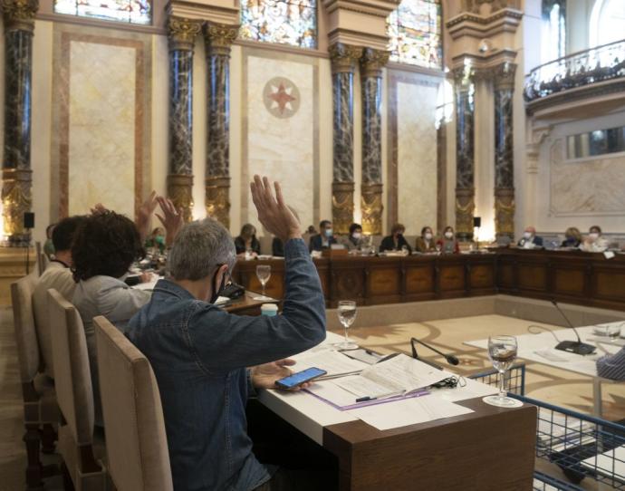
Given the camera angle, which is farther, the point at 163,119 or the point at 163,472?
the point at 163,119

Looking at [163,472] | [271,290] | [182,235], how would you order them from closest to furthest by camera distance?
[163,472] → [182,235] → [271,290]

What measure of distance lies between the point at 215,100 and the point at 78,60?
8.60 feet

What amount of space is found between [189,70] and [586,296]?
8118 mm

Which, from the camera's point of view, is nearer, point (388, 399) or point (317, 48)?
point (388, 399)

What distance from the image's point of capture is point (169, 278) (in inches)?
69.8

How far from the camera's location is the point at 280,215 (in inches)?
72.8

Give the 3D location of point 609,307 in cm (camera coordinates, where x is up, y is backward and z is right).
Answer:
(-85, -789, 408)

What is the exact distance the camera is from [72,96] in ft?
35.4

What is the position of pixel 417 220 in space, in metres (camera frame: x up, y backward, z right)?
(0.61, -14.09, 2.57)

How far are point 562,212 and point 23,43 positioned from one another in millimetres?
11976

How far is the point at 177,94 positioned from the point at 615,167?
30.7 feet

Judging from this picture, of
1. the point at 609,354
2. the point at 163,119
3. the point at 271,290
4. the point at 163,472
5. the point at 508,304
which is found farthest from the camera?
the point at 163,119

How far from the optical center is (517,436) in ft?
5.62

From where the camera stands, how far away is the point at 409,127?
45.8 feet

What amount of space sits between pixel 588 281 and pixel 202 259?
7.79m

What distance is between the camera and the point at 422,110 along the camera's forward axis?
14141mm

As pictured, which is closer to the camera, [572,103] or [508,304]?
[508,304]

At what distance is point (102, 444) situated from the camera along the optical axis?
229cm

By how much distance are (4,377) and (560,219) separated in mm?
12399

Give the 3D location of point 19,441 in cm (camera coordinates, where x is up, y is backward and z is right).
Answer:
(-125, -364, -186)

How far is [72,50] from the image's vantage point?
10797 mm

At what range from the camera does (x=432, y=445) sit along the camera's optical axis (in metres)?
1.57
